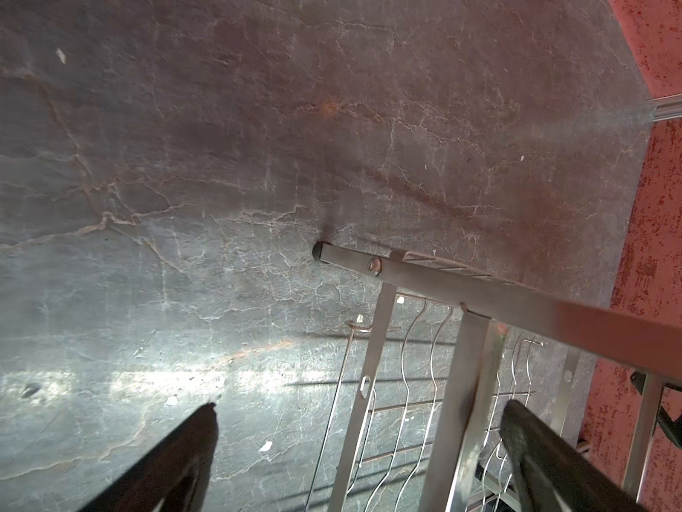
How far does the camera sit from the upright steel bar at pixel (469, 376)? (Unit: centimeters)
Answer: about 10 centimeters
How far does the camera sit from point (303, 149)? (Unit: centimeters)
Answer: about 21 centimeters
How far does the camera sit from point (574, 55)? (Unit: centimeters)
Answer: about 38 centimeters
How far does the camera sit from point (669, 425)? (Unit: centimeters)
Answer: about 28 centimeters
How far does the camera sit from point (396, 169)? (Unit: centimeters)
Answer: about 25 centimeters
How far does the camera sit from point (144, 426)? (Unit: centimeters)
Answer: about 18 centimeters
